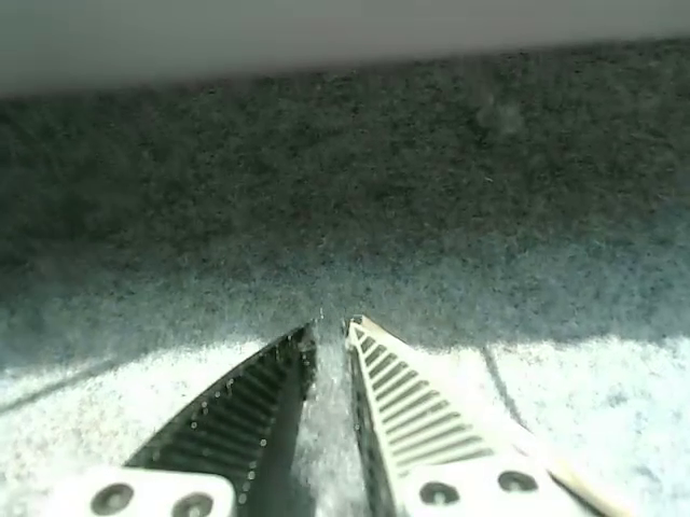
The surface at (82,309) is at a depth of 16 centimetres.
From where the picture was taken, the surface at (65,349) is about 15 centimetres away.
The z-distance from the camera to the surface at (122,60) is 20 centimetres.
The surface at (122,60) lies at a distance from the surface at (336,24) of about 9 centimetres.
